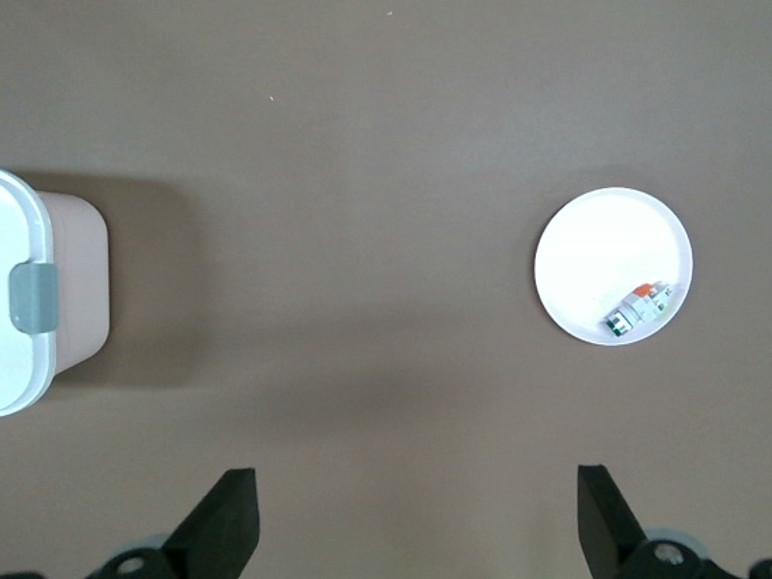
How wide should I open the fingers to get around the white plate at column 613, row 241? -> 18.5 cm
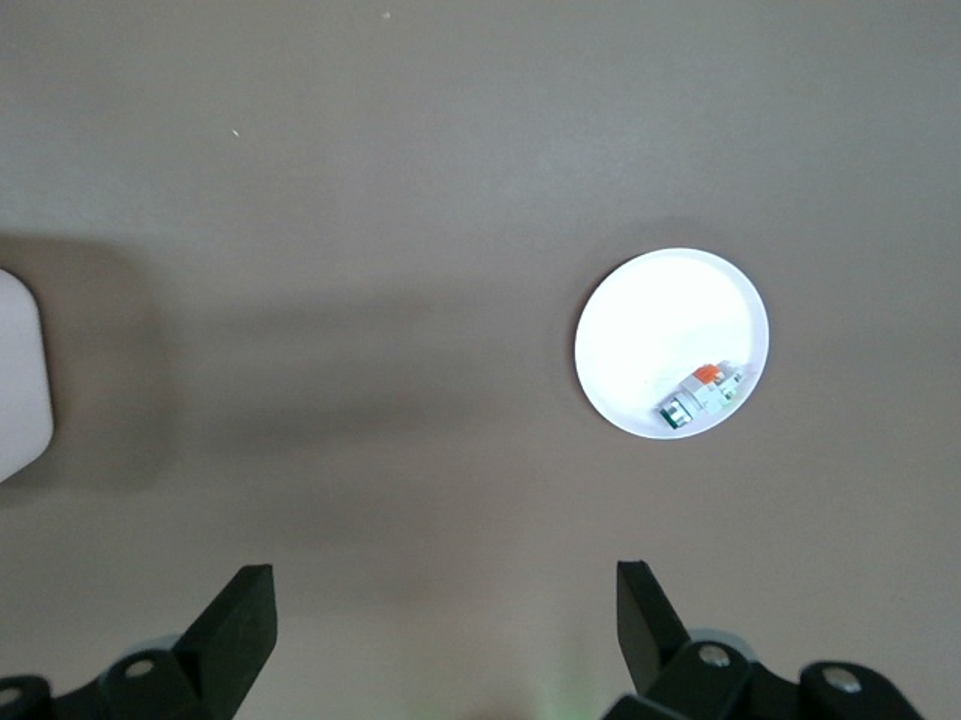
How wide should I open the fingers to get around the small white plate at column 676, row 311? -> 18.4 cm
